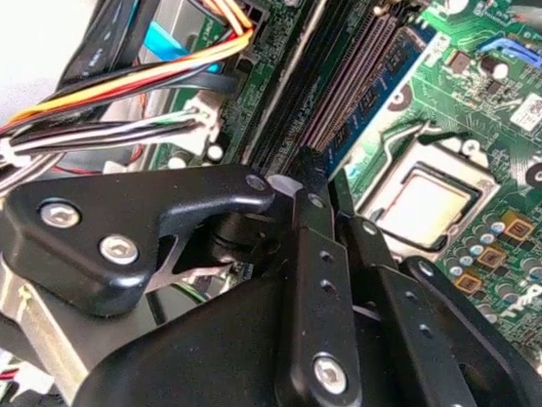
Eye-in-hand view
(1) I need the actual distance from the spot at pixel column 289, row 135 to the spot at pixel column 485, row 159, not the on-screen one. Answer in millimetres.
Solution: around 84 millimetres
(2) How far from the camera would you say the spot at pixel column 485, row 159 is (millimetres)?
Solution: around 170 millimetres
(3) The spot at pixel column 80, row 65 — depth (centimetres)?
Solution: around 11.2 centimetres
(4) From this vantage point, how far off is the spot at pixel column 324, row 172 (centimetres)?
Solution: around 15.3 centimetres
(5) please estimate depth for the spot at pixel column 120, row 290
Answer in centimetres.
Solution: around 7.0 centimetres
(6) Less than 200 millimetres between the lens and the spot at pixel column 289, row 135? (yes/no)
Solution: yes
